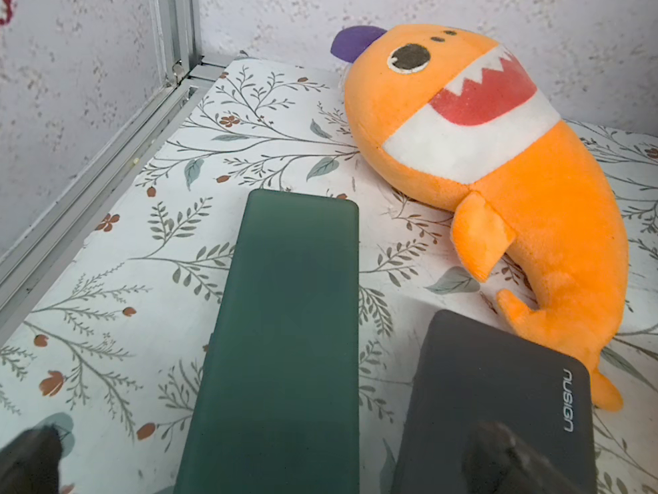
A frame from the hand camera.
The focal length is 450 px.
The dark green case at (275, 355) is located 0.104 metres from the end effector's fingertips.
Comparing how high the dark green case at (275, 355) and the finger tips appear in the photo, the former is higher.
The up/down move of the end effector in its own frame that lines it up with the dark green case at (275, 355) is 0.059 metres down.
